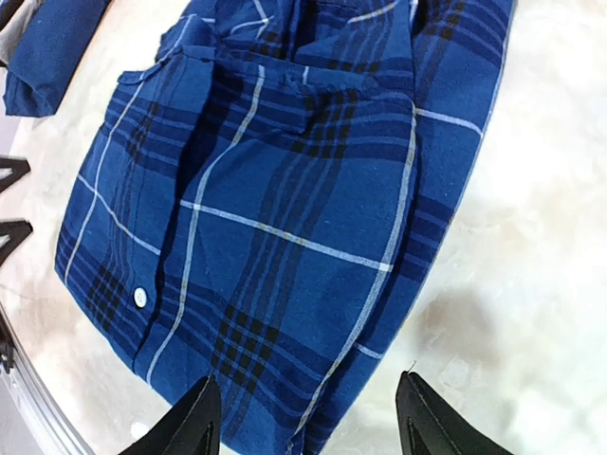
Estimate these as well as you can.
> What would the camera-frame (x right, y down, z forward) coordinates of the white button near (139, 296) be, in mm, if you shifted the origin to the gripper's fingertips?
[-107, -8, 93]
